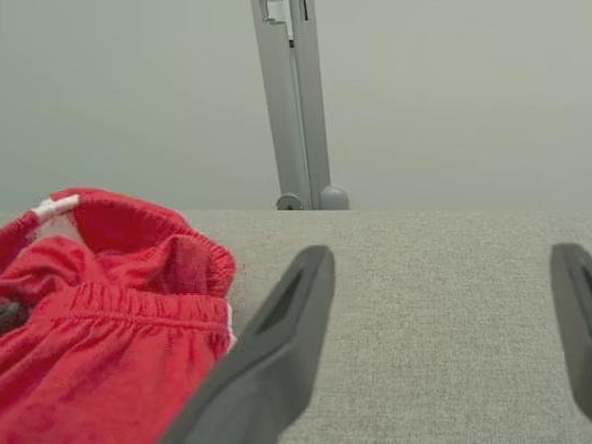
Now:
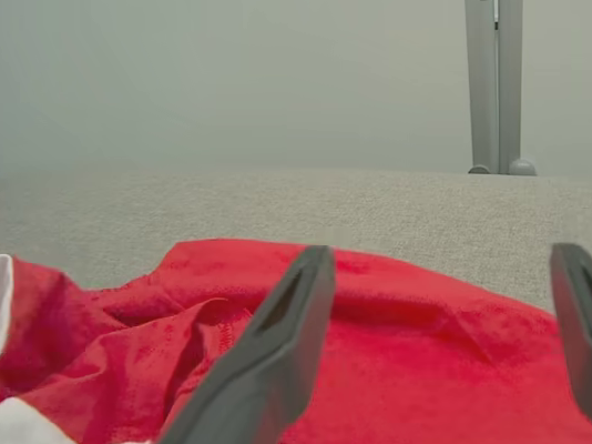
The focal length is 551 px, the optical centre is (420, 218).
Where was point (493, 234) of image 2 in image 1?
[248, 285]
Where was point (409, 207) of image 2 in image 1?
hidden
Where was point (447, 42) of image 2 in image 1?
[240, 67]
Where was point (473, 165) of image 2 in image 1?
[282, 194]
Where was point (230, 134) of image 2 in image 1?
out of view
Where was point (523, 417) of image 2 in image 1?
out of view
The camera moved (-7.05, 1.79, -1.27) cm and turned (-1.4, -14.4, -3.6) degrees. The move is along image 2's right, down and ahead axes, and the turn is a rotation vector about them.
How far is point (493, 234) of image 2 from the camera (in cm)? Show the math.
In image 1: (248, 285)
Lens distortion: small
With the camera's turn undone = (248, 285) rotated by (1.4, 14.4, 3.6) degrees = (389, 262)
Parallax in x = 389 − 493 = -104 px
Pixels from centre = 389 − 420 = -31 px
Depth = (focal length × move right − pixels from centre × move ahead) / parallax = (551 × (-7.05) − (-31) × (-1.27)) / (-104) = (-3884.55 − 39.37) / (-104) = -3923.92 / (-104) = 37.7 cm
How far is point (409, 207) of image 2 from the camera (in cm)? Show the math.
In image 1: hidden, so can't triangulate
Estimated depth ≈ 41.9 cm
